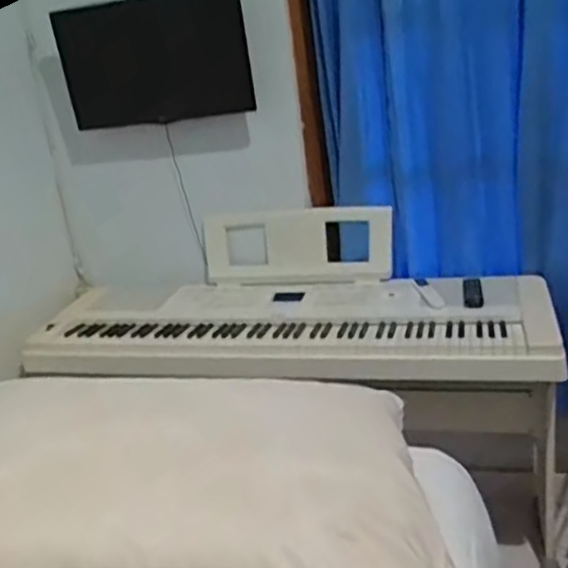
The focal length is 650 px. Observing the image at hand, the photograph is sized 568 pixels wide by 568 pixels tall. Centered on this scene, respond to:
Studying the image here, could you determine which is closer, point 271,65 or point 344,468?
point 344,468

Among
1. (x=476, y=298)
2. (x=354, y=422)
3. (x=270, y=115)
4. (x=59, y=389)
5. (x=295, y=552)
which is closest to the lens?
(x=295, y=552)

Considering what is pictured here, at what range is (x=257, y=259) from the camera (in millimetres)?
1928

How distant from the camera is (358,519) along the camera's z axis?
2.096ft

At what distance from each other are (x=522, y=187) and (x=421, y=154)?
0.27 m

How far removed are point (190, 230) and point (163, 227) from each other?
9.2 cm

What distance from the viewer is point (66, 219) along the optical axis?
206.0 centimetres

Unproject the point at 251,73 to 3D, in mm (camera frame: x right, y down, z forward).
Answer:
(-86, -554, 1717)

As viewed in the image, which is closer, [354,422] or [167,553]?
[167,553]

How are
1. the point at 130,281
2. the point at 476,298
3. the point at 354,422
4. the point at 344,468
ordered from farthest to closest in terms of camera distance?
the point at 130,281, the point at 476,298, the point at 354,422, the point at 344,468

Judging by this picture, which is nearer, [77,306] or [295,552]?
[295,552]

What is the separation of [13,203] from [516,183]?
1.48 m

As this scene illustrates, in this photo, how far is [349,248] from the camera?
6.085 feet

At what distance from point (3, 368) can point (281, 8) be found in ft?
4.55

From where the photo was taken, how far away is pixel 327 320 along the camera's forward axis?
170.5cm

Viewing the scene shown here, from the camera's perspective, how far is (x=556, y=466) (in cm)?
174.2

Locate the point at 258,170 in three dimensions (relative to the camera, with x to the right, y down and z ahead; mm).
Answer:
(-72, -322, 1857)

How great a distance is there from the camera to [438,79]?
1.65 m

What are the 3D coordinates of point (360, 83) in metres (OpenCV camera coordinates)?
(0.199, -0.519, 1.691)

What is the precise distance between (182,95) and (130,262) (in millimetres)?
563

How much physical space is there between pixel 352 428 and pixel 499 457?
4.260 ft

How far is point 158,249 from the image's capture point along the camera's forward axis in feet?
6.66

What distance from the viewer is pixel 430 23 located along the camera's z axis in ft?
5.30
